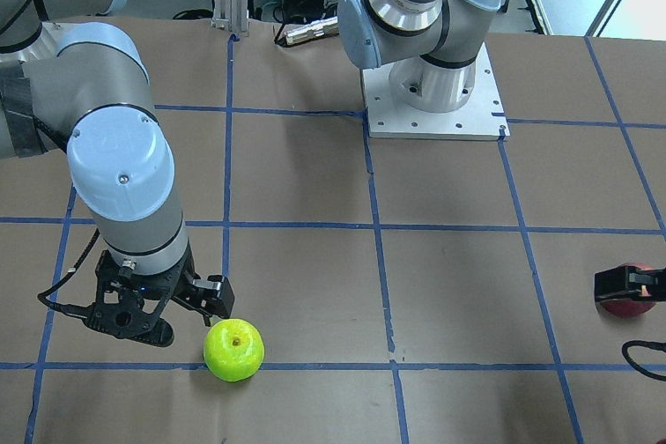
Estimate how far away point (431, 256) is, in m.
0.95
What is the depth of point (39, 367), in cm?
83.7
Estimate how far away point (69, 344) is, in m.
0.86
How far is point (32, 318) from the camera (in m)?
0.87
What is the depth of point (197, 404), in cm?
82.6
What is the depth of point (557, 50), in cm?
121.2
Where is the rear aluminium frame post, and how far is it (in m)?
(230, 13), 1.160 m
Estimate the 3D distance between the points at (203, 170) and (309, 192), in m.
0.18
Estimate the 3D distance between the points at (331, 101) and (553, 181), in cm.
40.6
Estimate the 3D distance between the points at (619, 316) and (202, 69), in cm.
81.9
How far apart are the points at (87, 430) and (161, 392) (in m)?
0.11
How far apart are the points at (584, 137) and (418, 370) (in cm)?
56.9
